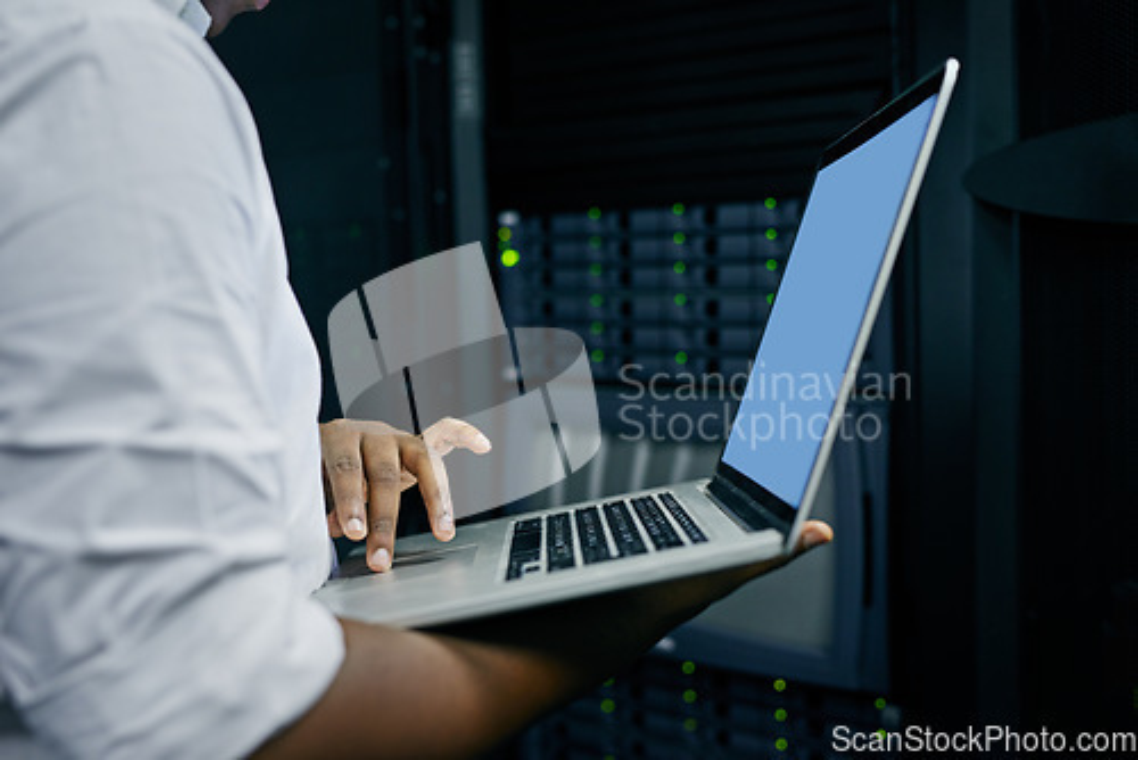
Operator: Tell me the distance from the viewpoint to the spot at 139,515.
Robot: Close to 35.3 cm.
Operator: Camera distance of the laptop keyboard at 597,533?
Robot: Maybe 54.2 cm.
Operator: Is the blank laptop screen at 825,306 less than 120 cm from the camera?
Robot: Yes.
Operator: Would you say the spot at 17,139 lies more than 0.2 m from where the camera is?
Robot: Yes.
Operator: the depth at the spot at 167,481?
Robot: It's 35.6 cm away.
